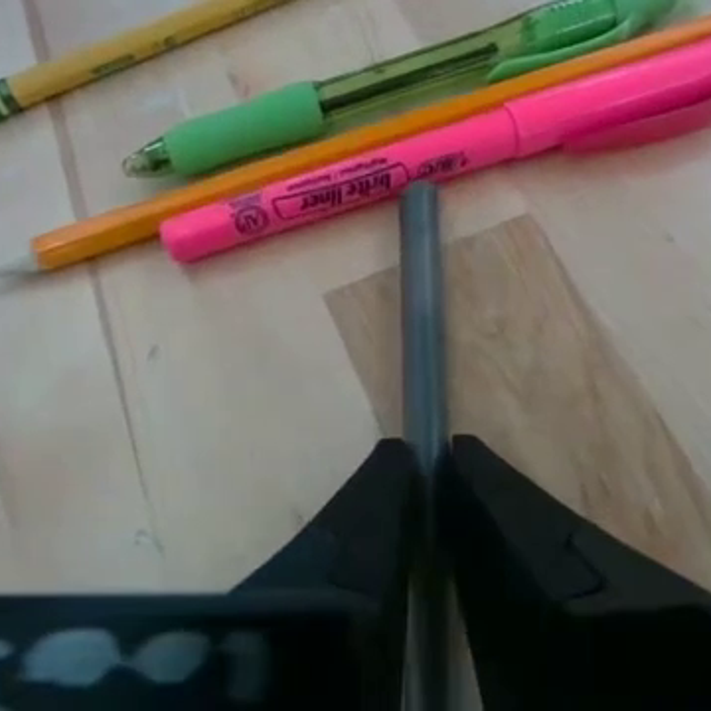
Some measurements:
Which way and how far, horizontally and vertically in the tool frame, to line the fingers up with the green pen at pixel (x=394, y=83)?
0.7 cm to the left, 6.3 cm up
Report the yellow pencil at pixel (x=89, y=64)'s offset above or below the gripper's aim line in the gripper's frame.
6.8 cm up
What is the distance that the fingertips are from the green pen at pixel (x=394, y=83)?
6.9 cm
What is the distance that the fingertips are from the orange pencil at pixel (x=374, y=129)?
5.9 cm
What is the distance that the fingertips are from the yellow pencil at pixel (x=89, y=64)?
10.2 cm
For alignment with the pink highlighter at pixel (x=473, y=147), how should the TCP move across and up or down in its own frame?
0.5 cm to the right, 5.3 cm up
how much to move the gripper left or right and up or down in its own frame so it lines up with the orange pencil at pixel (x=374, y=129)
1.1 cm to the left, 5.5 cm up
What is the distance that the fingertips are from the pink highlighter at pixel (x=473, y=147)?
5.4 cm
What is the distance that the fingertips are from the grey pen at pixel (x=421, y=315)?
2.9 cm
